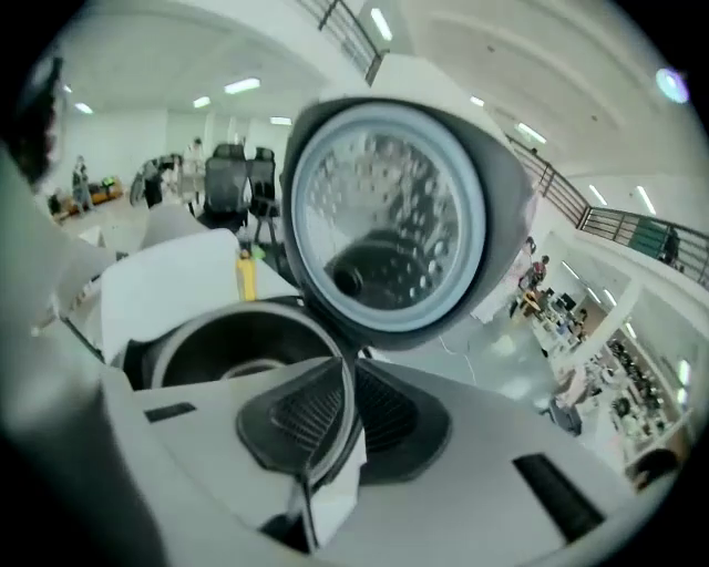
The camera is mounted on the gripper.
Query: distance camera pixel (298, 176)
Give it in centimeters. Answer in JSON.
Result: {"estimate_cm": 18.5}
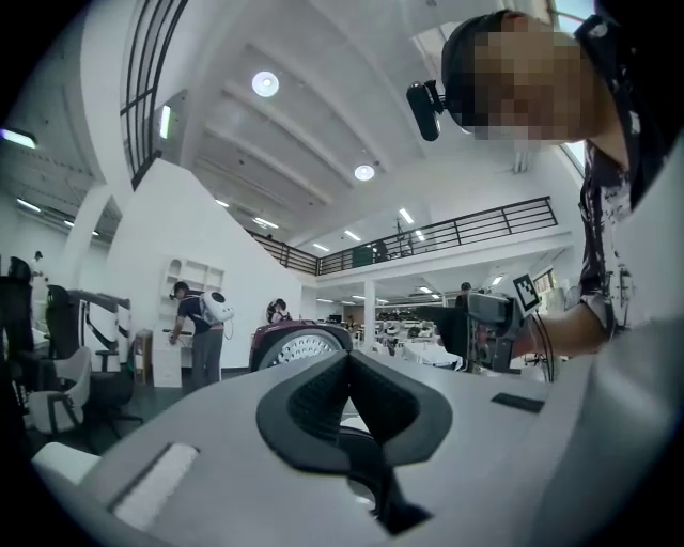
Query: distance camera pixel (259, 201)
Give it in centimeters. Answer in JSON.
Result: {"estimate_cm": 640.6}
